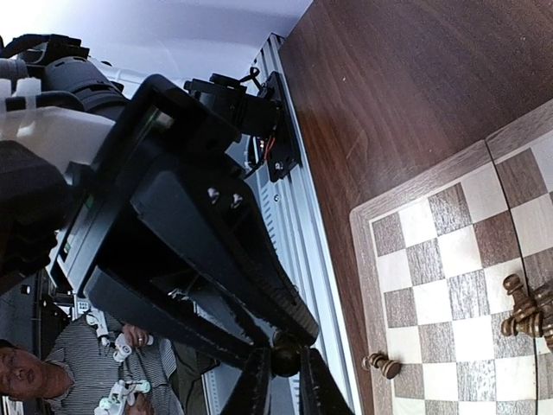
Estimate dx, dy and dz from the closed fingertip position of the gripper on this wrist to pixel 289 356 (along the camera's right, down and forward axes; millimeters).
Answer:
(1, -4, -4)

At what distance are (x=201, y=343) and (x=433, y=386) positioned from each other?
0.590ft

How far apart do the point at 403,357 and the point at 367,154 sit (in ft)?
0.646

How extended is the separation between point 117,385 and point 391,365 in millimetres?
960

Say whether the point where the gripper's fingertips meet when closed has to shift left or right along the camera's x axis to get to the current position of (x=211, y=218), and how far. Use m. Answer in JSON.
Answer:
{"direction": "left", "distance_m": 0.023}

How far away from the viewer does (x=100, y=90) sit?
0.412 ft

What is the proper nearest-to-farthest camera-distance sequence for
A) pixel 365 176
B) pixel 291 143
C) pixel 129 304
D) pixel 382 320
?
pixel 129 304
pixel 382 320
pixel 365 176
pixel 291 143

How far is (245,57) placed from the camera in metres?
0.581

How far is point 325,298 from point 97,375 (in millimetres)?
908

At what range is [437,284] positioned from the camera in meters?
0.184

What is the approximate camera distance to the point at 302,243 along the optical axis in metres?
0.370

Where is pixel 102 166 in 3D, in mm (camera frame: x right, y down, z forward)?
(-64, -14, 91)

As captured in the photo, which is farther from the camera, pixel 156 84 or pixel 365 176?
pixel 365 176

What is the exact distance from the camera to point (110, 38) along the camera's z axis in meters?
0.469

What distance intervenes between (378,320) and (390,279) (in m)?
0.038

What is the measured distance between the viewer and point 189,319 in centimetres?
9.4

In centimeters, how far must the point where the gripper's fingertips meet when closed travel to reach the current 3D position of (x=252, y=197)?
7.6

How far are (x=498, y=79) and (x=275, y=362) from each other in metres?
0.242

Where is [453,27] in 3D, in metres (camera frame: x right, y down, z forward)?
(0.158, -0.163, 0.202)

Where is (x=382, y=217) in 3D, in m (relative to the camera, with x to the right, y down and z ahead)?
(0.085, 0.010, 0.237)

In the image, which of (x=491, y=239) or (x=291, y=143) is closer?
(x=491, y=239)

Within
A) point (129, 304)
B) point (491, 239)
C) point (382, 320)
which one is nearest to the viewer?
point (129, 304)

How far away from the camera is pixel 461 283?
0.549ft

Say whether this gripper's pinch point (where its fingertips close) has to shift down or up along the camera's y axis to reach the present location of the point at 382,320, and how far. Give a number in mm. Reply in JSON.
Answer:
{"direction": "down", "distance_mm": 41}

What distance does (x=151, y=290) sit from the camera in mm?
94

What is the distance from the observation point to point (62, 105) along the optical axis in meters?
0.070
